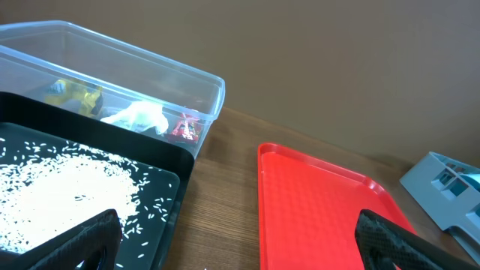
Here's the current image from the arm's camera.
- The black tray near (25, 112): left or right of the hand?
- Left
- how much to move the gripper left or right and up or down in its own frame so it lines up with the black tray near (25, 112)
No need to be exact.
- Left: 27 centimeters, down: 4 centimeters
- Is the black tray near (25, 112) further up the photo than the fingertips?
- Yes
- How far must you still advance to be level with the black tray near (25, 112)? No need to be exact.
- 22 centimeters
